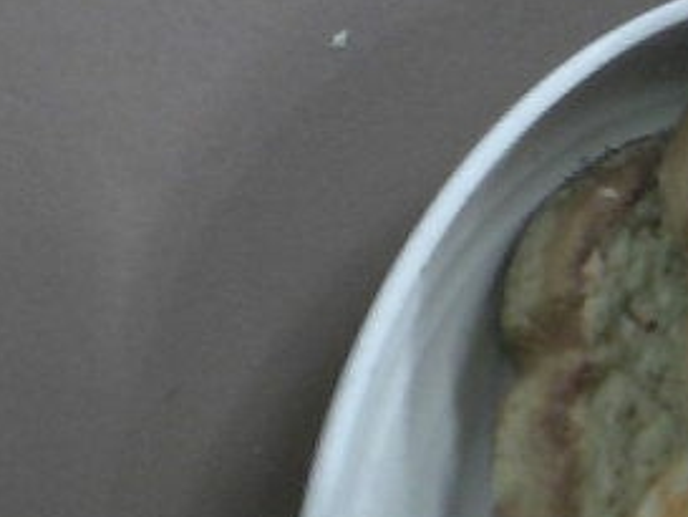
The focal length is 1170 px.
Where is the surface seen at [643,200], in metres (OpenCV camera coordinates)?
(0.041, -0.008, 0.166)

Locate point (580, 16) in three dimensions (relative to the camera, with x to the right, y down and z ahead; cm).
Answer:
(4.0, -4.1, 19.8)

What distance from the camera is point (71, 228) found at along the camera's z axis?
6.33 inches

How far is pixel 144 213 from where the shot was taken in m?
0.165

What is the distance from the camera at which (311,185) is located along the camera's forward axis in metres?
0.176

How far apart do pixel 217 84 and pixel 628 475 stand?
7.8 centimetres

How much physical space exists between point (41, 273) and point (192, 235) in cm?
2.2

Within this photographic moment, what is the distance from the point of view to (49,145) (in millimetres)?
160

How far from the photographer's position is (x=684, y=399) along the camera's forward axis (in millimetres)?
155

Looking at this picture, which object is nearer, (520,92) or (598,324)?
(598,324)

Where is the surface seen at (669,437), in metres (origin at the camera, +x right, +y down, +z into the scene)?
(0.042, 0.023, 0.158)

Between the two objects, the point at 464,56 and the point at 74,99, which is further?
the point at 464,56

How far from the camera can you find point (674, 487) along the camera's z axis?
0.509ft

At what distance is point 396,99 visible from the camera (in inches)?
7.21

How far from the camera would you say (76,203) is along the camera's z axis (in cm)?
16.1

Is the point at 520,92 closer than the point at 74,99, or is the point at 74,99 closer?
the point at 74,99

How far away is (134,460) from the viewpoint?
0.163 meters

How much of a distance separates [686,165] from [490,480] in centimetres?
5.5

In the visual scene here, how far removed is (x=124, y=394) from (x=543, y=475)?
58mm

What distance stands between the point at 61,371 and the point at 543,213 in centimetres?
7.2
